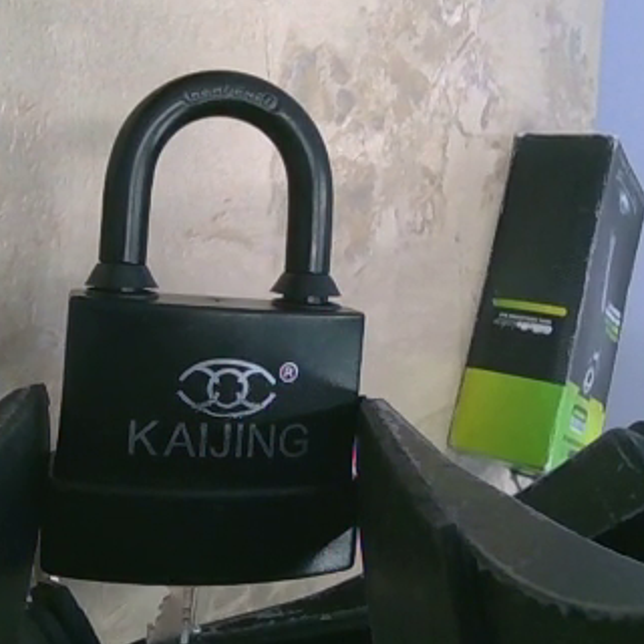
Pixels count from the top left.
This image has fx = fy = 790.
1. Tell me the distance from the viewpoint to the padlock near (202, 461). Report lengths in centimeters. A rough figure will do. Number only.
13
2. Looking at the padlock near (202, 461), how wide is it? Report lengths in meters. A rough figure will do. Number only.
0.05
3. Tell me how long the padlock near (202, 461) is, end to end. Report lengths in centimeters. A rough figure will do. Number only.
9
